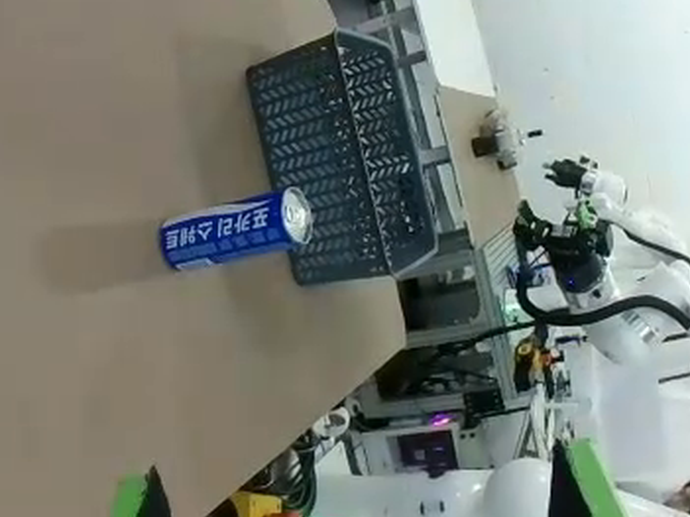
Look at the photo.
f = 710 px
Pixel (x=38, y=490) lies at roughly 454 mm from the camera.
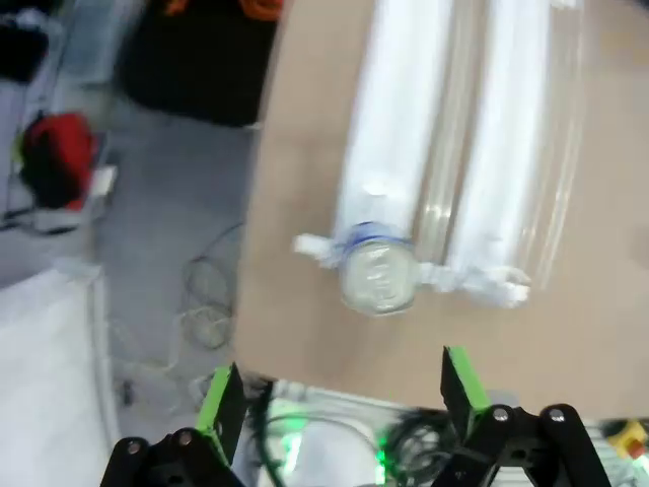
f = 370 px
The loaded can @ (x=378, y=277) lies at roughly 229 mm from the camera.
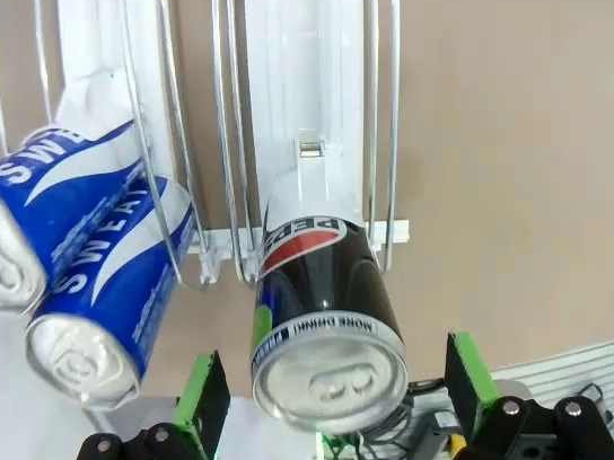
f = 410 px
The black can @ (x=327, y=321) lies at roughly 127 mm from the camera.
